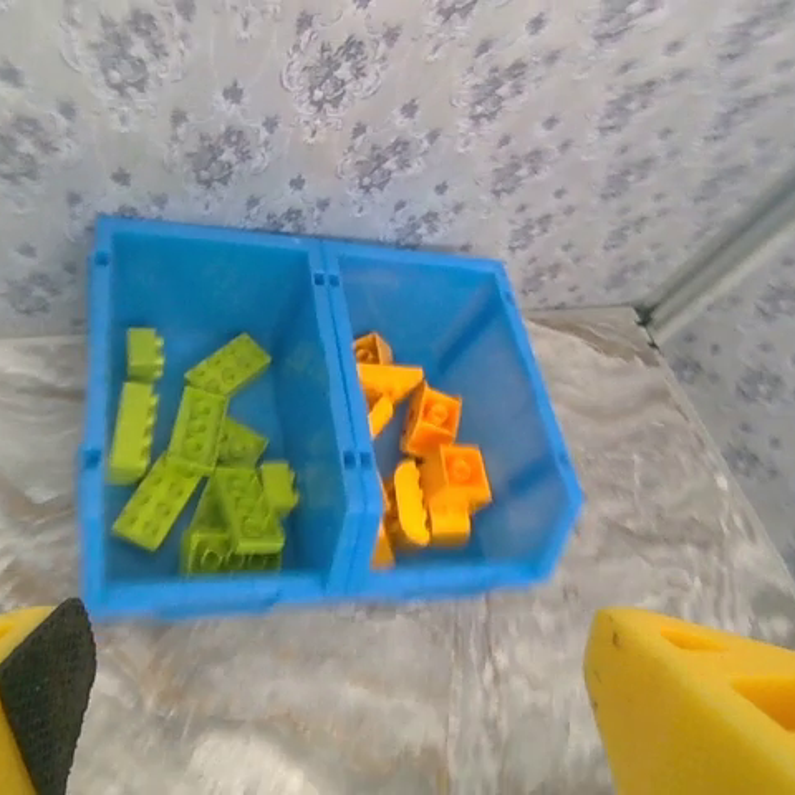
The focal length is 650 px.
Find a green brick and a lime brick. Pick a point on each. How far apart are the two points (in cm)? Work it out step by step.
Green brick: pixel (226, 371), depth ≈ 49.4 cm
Lime brick: pixel (196, 429), depth ≈ 45.6 cm
Difference in the image plane ≈ 4.5 cm
Depth difference = 49.4 − 45.6 = 3.8 cm
Straight-line distance = √(difference in the image plane² + depth difference²) = √(4.5² + 3.8²) = 5.9 cm
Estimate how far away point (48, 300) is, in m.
0.476
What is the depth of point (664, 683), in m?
0.071
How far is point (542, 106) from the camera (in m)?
0.443
